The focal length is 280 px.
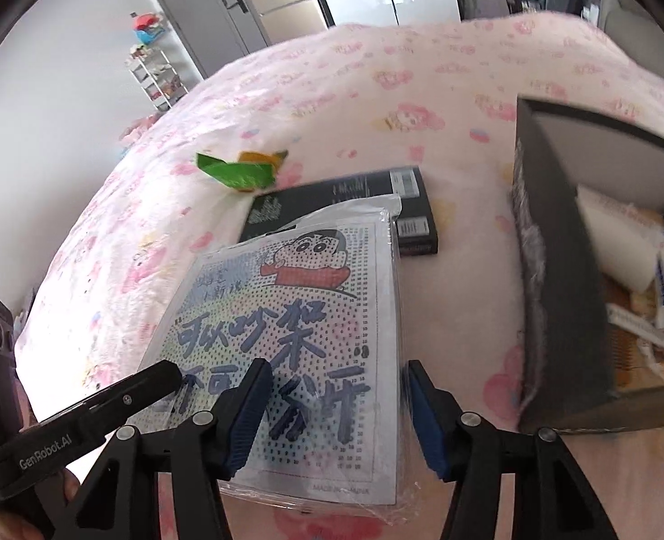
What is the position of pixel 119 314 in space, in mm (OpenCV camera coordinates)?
(-257, 47, 262)

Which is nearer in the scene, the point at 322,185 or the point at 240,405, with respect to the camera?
the point at 240,405

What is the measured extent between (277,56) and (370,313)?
1025mm

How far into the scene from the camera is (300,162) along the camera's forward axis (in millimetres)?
332

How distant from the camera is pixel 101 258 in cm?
35.5

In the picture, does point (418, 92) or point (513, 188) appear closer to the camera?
point (513, 188)

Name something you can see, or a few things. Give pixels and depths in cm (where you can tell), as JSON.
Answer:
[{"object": "white shelf rack", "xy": [159, 78]}, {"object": "flat black box", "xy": [369, 184], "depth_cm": 25.6}, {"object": "open black storage box", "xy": [566, 272], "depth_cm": 9.8}]

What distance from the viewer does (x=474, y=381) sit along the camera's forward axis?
14.7 cm

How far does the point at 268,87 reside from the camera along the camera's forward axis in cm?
60.1

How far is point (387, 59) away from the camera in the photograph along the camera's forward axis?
19.14 inches

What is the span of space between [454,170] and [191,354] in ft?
0.937

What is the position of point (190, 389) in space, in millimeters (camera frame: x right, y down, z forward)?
(-78, 64, 129)

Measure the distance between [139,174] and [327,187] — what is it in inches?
22.31

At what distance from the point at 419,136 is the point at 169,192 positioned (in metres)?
0.381

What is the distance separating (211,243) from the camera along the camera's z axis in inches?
11.18

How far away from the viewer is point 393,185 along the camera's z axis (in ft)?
0.818

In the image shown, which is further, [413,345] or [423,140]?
[423,140]

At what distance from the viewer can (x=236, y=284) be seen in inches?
6.83
